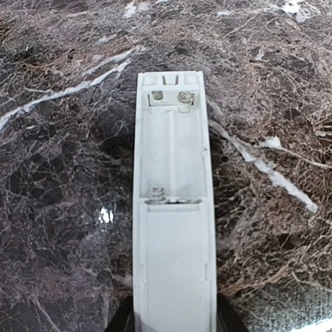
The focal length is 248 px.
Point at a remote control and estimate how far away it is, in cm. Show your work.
Pixel: (174, 217)
Edges: (132, 209), (213, 208)
Apparent size = √((213 - 132)² + (209 - 208)²) = 81 px
Actual size ≈ 2.9 cm
Depth = focal length · actual size / apparent size = 248 · 2.9 / 81 = 8.9 cm
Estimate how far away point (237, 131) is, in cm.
12.1
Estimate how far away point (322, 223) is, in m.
0.11
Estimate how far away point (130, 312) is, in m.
0.08
